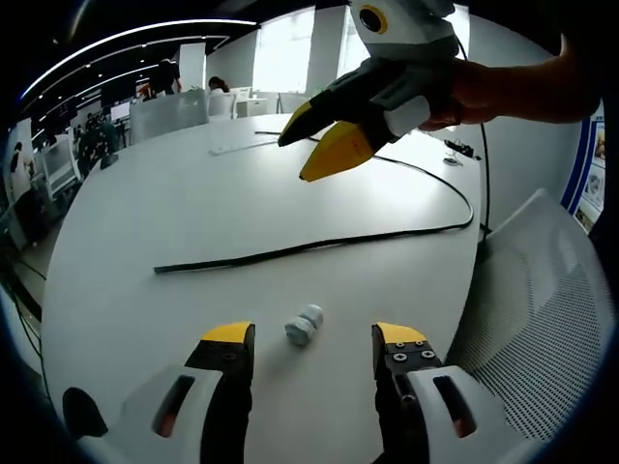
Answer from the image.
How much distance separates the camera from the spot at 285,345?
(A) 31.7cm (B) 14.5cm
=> (B)
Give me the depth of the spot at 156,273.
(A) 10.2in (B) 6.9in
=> (B)
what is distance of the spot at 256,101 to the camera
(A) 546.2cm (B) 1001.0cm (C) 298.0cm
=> (C)
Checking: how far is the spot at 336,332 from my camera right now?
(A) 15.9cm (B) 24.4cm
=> (A)
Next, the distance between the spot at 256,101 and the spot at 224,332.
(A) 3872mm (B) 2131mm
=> (A)
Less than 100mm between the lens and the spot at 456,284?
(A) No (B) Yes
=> (A)
